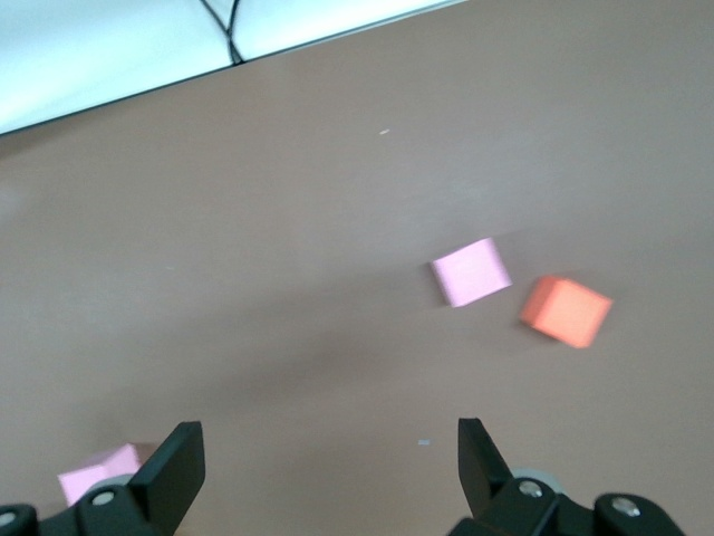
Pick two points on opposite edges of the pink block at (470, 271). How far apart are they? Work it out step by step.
True span ≈ 6.1 cm
Opposite edges: (461, 249), (482, 297)
Span in the image = √((482 - 461)² + (297 - 249)²) = 52 px
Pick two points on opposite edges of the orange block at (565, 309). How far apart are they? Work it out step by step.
True span ≈ 6.6 cm
Opposite edges: (552, 336), (578, 283)
Span in the image = √((578 - 552)² + (336 - 283)²) = 59 px
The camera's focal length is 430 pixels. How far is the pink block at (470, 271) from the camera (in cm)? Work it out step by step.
Depth = focal length × true span / span in the image = 430 × 6.1 / 52 = 50.4 cm
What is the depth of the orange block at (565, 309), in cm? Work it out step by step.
Depth = focal length × true span / span in the image = 430 × 6.6 / 59 = 48.1 cm
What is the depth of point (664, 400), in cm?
54.5
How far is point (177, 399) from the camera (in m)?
0.596
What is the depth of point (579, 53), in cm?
52.9
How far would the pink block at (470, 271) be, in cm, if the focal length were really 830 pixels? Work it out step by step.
Depth = focal length × true span / span in the image = 830 × 6.1 / 52 = 97.4 cm
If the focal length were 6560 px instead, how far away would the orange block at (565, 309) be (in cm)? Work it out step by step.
Depth = focal length × true span / span in the image = 6560 × 6.6 / 59 = 733.8 cm
